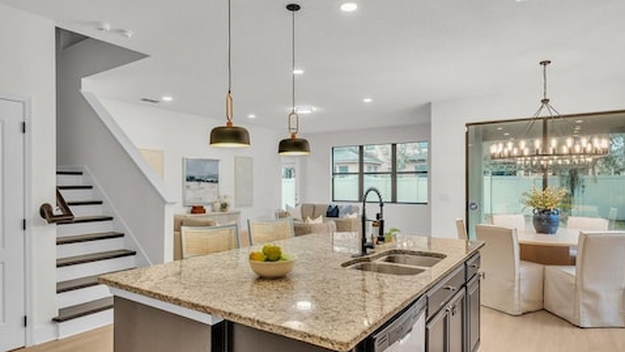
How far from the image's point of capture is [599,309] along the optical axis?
12.2ft

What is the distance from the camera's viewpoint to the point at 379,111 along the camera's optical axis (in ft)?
24.7

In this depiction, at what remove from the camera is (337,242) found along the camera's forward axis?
3162mm

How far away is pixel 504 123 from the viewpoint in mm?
6047

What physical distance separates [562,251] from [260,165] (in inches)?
257

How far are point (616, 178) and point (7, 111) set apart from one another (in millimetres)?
6928

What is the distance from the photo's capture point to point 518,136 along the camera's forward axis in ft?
19.7

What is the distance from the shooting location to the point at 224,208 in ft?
27.2

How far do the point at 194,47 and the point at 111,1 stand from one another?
1.05 meters

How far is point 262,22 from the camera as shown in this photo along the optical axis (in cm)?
336

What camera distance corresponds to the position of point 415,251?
2.77 metres

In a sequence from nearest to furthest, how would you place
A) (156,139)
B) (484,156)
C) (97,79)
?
1. (97,79)
2. (484,156)
3. (156,139)

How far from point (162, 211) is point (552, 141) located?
17.5 feet

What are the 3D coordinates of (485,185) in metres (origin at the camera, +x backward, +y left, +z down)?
(-6.24, -2.71, 0.14)

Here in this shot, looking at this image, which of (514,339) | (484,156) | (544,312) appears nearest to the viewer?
(514,339)

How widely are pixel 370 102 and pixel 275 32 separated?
3.40 meters

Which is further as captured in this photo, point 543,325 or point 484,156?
point 484,156

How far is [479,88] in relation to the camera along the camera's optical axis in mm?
5597

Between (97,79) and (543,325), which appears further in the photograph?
(97,79)

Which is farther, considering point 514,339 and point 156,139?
point 156,139

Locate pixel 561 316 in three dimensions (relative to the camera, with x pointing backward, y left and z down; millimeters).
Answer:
(-3974, -2492, 1400)

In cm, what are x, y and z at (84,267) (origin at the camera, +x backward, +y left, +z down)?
(-413, 233, 94)

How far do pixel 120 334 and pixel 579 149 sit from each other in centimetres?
479
